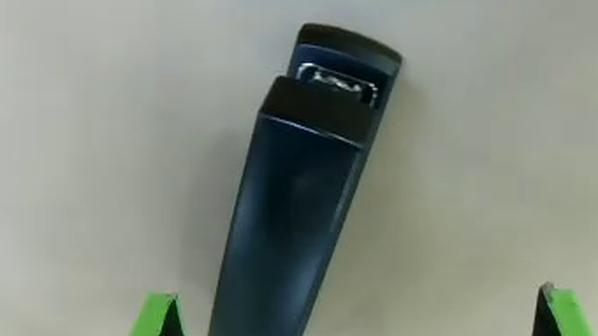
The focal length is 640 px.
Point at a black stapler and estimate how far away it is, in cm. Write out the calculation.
Location: (320, 113)
Edge pixels: (242, 184), (343, 221)
Size in pixels = sqrt((343 - 242)^2 + (221 - 184)^2) = 108 px
True size: about 2.7 cm
Distance = focal length * true size / size in pixels = 640 * 2.7 / 108 = 16.0 cm
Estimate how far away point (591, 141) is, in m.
0.197
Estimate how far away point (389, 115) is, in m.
0.203
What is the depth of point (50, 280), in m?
0.247
